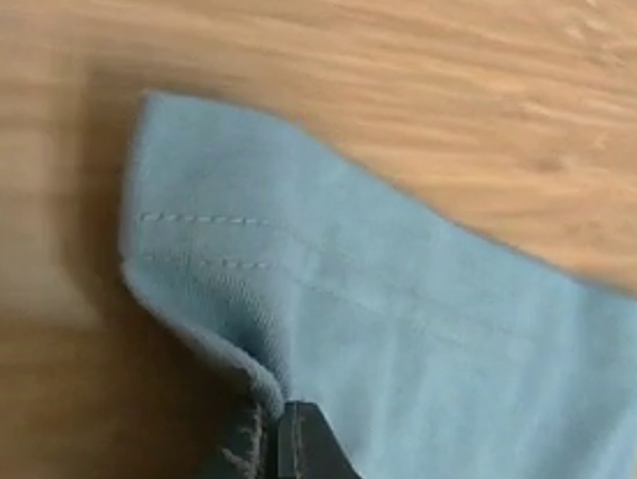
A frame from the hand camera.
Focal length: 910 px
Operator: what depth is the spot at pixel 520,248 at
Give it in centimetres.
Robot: Around 21.3 cm
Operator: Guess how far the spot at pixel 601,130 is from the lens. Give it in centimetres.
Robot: Around 22.9 cm
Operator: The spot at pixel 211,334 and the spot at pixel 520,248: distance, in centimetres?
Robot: Around 9.4 cm
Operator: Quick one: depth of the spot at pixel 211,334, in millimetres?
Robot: Around 146 mm
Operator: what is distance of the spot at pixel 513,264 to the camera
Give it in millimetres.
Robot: Around 207 mm
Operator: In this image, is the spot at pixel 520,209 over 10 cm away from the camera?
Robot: Yes
